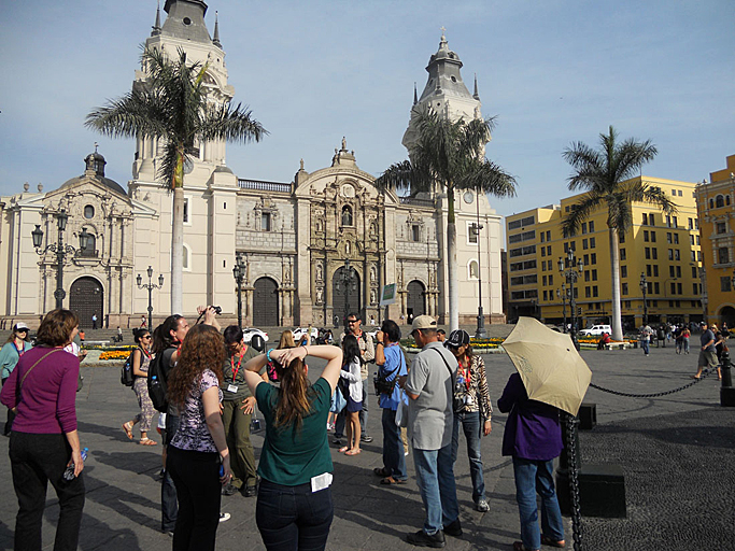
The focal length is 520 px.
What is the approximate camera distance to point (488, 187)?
2236 centimetres

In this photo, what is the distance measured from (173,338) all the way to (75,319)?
1058 millimetres

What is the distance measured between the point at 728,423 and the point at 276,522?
9199 millimetres

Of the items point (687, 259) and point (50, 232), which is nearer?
point (50, 232)

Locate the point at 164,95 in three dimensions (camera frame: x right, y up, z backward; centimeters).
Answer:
(-663, 587, -1680)

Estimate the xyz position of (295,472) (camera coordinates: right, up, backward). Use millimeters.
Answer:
(-395, -1082, -2824)

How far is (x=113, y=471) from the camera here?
636 cm

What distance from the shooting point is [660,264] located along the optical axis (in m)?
56.7

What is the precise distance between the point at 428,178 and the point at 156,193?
76.7 ft

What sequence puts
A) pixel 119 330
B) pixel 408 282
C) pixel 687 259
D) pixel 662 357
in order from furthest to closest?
pixel 687 259, pixel 408 282, pixel 119 330, pixel 662 357

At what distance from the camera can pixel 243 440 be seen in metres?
5.62

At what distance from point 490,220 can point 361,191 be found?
13.0m

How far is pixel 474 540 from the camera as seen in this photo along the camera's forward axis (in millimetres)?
4406

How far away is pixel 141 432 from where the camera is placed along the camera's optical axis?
303 inches

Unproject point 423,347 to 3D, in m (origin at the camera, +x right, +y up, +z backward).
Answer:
(0.52, -0.66, -4.77)

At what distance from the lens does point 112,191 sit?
1410 inches

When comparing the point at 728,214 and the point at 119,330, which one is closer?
the point at 119,330

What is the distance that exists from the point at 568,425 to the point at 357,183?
40689mm

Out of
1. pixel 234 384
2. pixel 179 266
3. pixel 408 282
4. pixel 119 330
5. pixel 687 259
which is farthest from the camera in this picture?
pixel 687 259

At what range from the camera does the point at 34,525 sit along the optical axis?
3.59 meters

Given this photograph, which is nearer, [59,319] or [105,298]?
[59,319]

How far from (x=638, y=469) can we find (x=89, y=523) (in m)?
6.19

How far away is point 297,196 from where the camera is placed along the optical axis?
1638 inches
